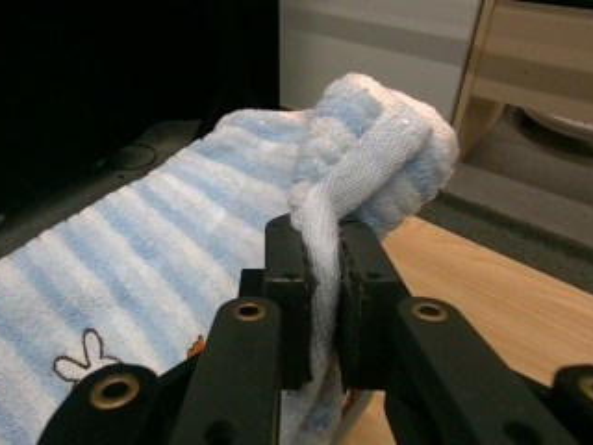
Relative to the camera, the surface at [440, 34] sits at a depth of 120.0 cm.
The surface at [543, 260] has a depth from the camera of 120.8 cm.
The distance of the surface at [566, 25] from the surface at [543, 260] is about 63.6 cm.
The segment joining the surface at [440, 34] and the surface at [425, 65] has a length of 9.9 cm.
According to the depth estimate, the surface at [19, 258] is 14.3 cm from the camera.
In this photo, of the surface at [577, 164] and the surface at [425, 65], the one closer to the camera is the surface at [425, 65].
